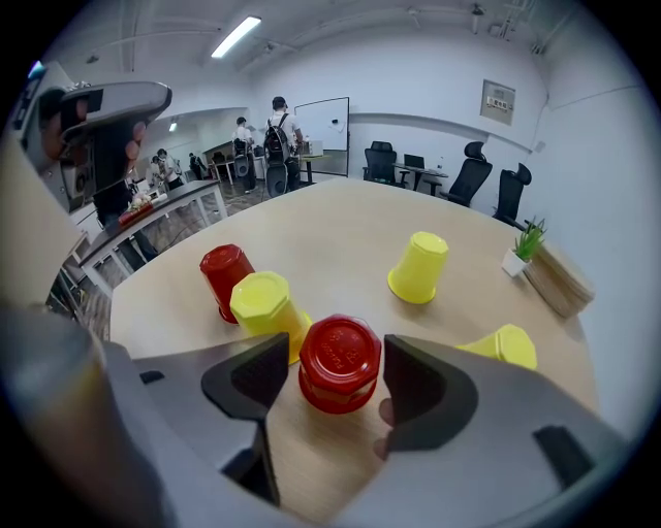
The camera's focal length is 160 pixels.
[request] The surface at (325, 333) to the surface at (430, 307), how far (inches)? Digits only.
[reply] 6.7
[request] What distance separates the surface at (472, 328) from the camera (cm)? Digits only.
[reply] 15.8
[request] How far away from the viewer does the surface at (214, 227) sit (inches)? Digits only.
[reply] 14.0
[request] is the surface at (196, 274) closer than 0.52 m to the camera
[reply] yes
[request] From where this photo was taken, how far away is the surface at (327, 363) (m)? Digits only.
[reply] 0.073
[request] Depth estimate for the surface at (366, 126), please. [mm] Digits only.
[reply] 2091
